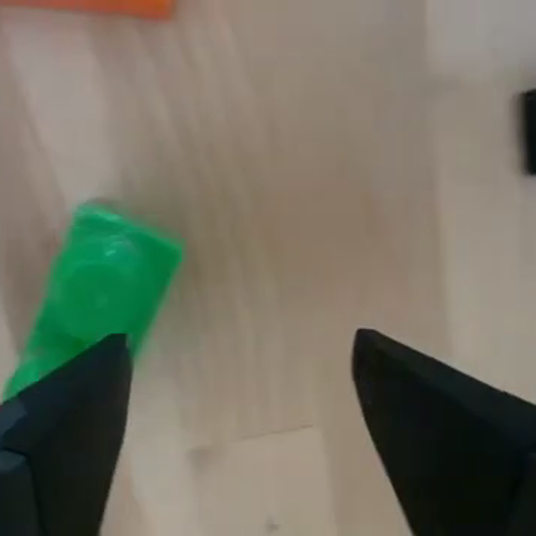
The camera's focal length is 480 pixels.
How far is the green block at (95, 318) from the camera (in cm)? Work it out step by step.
Physical size ≈ 2.7 cm
Opposite edges: (47, 298), (143, 338)
Size in pixels = sqrt((143 - 47)^2 + (338 - 298)^2) = 104 px
Depth = focal length * physical size / size in pixels = 480 * 2.7 / 104 = 12.5 cm
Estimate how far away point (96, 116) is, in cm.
14.2
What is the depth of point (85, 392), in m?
0.075
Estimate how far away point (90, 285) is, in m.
0.121
